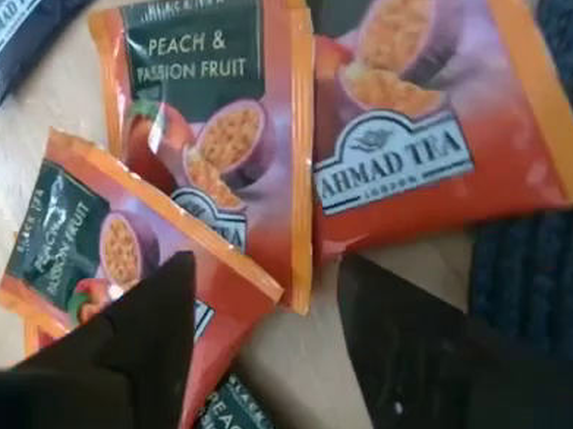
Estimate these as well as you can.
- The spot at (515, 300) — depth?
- 101 mm
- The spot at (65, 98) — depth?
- 144 mm
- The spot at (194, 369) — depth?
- 127 mm
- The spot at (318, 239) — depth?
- 113 mm
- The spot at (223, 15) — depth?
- 110 mm
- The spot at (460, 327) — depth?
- 75 mm
